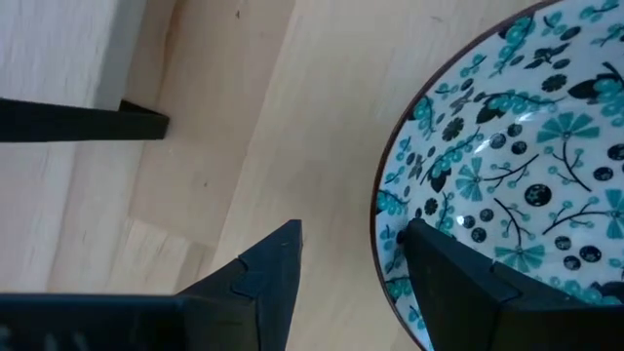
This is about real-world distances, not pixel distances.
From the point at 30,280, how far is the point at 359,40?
20.7 cm

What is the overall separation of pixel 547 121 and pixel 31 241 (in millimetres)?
246

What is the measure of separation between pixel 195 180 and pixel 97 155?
48 mm

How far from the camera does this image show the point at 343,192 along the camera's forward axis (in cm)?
14.8

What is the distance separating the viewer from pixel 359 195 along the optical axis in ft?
0.484

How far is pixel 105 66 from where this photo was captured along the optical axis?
0.457 feet

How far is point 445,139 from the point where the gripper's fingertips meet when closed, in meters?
0.048

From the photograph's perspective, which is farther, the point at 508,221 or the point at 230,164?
the point at 230,164

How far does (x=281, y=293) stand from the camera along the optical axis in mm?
73

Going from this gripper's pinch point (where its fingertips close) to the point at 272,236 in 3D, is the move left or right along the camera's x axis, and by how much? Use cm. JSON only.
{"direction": "left", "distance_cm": 2.2}

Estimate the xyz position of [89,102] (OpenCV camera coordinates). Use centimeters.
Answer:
(-10.2, -3.4, 14.1)

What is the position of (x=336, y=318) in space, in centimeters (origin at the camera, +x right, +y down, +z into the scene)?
(1.1, 7.0, 15.7)

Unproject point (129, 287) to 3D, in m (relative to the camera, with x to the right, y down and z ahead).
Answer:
(-0.096, 0.056, 0.162)

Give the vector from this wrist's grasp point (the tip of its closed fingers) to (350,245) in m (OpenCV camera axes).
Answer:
(0.007, 0.013, 0.041)

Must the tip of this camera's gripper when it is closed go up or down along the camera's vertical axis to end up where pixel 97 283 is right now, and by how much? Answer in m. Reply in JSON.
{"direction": "down", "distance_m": 0.035}

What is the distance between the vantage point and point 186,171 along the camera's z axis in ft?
0.496

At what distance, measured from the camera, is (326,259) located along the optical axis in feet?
0.509

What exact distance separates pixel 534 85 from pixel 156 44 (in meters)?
0.155

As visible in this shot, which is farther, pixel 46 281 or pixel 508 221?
pixel 46 281

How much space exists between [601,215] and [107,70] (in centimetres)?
21.2

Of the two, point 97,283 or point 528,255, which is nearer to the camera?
point 528,255

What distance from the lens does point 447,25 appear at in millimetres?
136

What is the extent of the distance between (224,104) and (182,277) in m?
0.089

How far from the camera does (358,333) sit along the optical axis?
155 mm

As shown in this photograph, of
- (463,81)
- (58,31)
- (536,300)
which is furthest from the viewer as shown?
(58,31)

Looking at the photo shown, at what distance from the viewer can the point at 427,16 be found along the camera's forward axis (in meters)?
0.136

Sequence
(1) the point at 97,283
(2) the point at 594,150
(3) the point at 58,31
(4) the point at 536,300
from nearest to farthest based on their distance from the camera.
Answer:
(4) the point at 536,300 → (2) the point at 594,150 → (3) the point at 58,31 → (1) the point at 97,283
